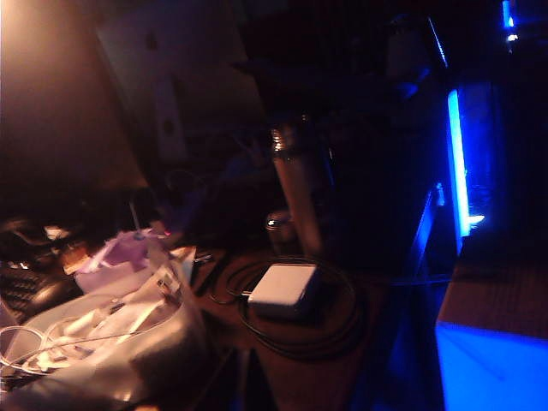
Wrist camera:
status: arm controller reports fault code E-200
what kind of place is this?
a dim, cluttered desk or tabletop
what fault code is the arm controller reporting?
it's reporting fault code E-200.
I want to know how far the white adapter @ x=282, y=287 is from the camera.
Roughly 52.5 centimeters from the viewpoint.
how much farther is the spot at pixel x=76, y=246 compared to the spot at pixel x=492, y=261
I'd say 48.4 centimeters.
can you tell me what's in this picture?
a dark, cluttered surface with a white boxy adapter, a coiled dark cable, a tall cylinder shape, a pale container full of stuff on the left and bright blue light on the right.
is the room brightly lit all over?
no, most of it is quite dark.
Work out how far the spot at pixel x=387, y=245 is from the camera's viewpoint.
About 59.2 centimeters from the camera.
